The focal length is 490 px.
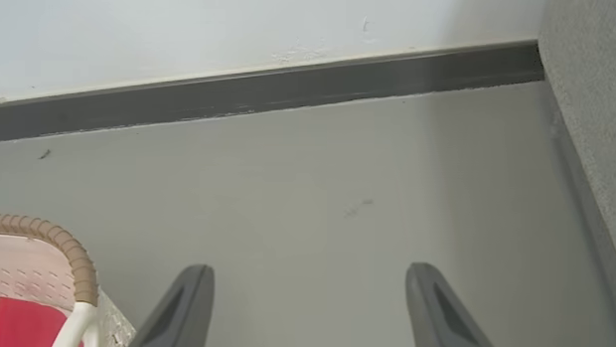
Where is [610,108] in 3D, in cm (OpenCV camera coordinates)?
(16.5, -3.6, 26.7)

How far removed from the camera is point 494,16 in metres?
0.464

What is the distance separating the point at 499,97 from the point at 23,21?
46.2 centimetres

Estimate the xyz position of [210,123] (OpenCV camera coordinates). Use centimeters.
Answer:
(-10.7, -5.3, 55.7)

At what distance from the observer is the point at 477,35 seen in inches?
18.86

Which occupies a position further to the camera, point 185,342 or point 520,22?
point 520,22

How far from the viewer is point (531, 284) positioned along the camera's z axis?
0.372 m

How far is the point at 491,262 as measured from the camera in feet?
1.281

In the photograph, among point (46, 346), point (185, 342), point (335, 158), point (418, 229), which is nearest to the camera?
point (185, 342)

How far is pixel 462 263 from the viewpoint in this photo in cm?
39.5

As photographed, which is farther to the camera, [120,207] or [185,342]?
[120,207]

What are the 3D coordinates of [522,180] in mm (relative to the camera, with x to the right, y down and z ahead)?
(193, 6, 434)

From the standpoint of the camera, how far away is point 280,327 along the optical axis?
0.390 m

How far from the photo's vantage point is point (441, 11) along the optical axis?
1.517ft

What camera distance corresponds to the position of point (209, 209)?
1.579 feet

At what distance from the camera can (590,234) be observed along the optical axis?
387 mm

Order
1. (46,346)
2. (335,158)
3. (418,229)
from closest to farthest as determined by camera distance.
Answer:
(46,346) < (418,229) < (335,158)

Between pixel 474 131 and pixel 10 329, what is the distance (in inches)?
16.65

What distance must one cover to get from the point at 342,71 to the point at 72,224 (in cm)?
31.4

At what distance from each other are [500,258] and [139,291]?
0.318 m

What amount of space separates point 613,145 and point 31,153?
1.899ft

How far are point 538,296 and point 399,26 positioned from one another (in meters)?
0.273
